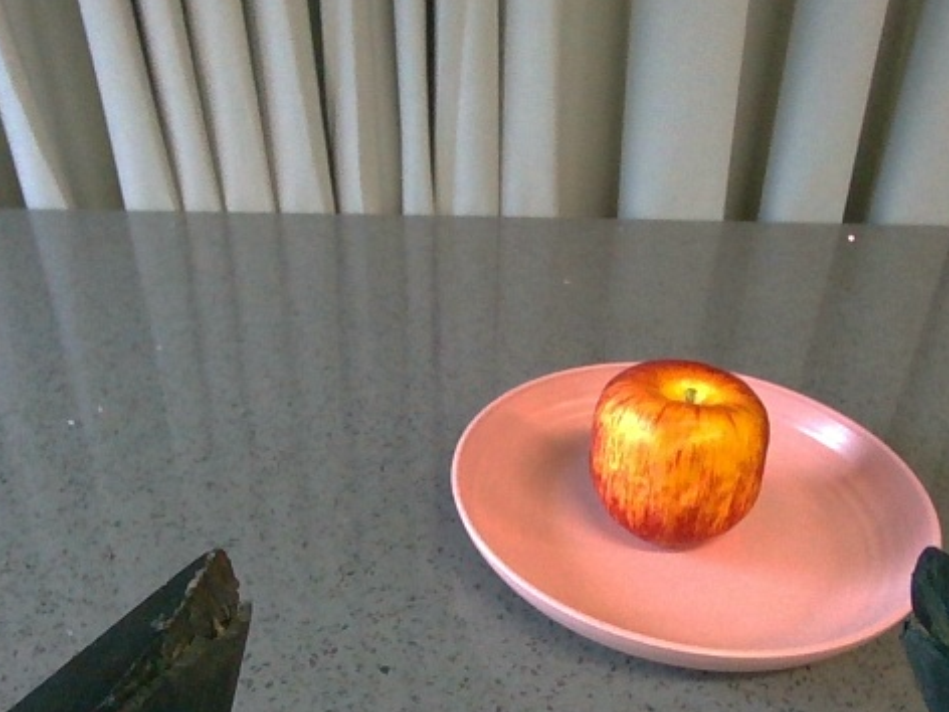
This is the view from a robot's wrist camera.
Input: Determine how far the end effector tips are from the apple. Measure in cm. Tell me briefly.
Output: About 20.3 centimeters.
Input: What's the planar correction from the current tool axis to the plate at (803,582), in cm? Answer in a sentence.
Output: Adjust 11.5 centimeters to the right and 15.1 centimeters down.
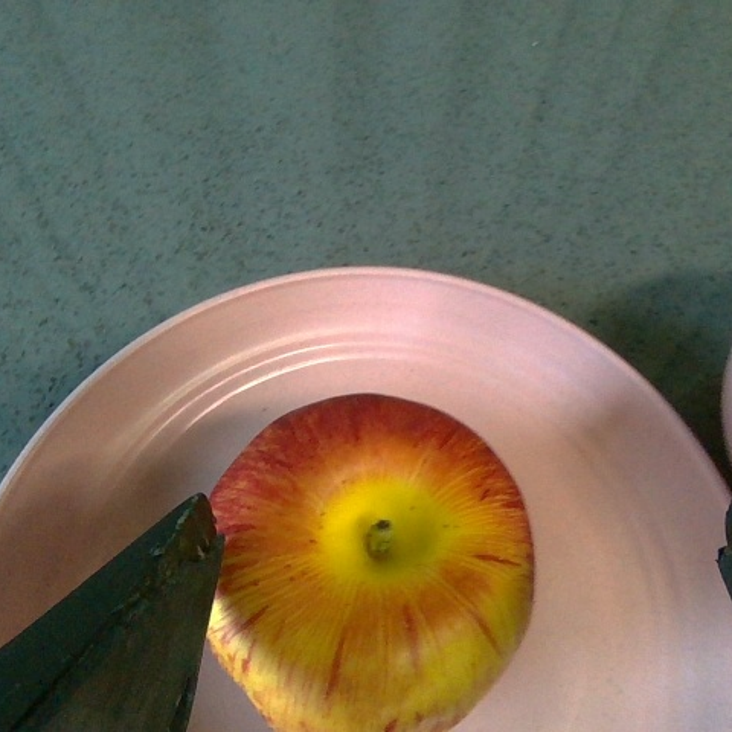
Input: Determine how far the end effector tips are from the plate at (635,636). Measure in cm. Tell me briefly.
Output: About 9.5 centimeters.
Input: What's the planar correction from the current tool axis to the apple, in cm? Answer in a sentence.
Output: Adjust 1.4 centimeters to the left and 1.5 centimeters down.
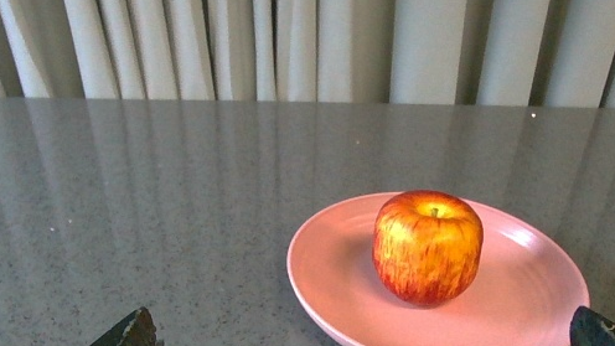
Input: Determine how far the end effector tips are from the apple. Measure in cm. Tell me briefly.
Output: About 20.3 centimeters.
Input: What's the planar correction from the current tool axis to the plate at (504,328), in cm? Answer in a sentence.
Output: Adjust 11.5 centimeters to the right and 15.1 centimeters down.
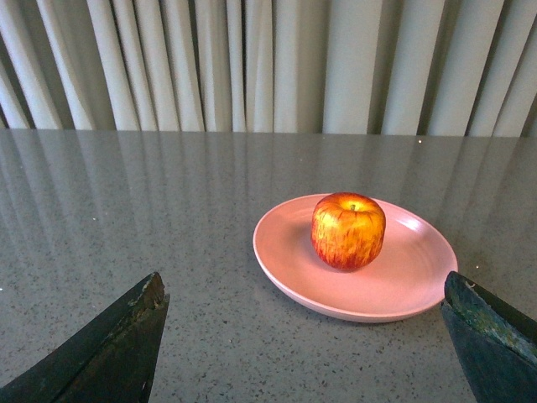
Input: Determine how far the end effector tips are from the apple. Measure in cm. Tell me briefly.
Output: About 20.3 centimeters.
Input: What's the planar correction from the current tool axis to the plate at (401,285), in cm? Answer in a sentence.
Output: Adjust 11.6 centimeters to the right and 15.1 centimeters down.
